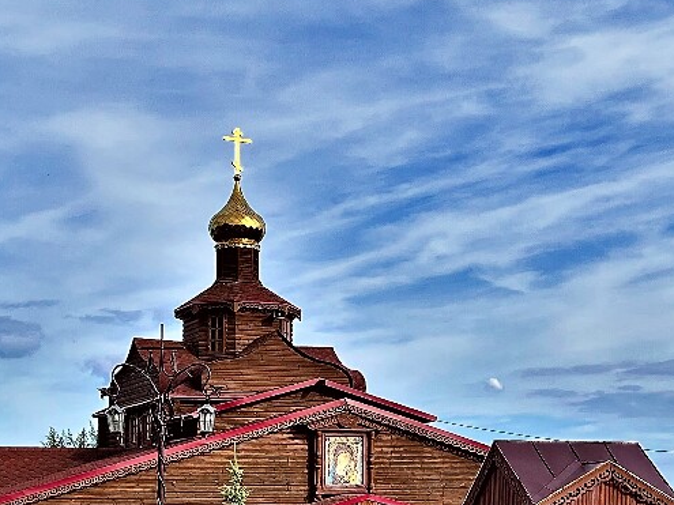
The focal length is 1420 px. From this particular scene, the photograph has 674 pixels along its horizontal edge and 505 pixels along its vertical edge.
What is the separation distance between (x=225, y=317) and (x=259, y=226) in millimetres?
3224

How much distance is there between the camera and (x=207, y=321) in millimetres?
45043

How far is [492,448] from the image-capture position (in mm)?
24748

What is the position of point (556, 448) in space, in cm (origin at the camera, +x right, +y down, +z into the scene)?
(395, 353, 2521)

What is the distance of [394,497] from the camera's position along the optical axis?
38528 millimetres

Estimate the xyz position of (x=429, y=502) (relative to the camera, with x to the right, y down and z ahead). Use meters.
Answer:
(2.57, 6.97, 39.01)

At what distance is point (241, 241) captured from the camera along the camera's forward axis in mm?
45853

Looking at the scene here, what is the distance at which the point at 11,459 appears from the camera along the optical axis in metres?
40.9

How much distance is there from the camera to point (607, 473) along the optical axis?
956 inches

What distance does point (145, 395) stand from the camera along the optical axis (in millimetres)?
43808

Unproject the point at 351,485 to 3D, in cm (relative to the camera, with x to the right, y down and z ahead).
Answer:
(41, 636, 3841)

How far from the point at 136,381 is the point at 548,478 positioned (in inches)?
875

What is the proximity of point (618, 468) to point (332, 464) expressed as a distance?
15.0m

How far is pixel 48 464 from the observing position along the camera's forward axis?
135 feet

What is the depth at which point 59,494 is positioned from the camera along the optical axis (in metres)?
34.2

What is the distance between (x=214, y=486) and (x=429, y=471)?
20.8ft
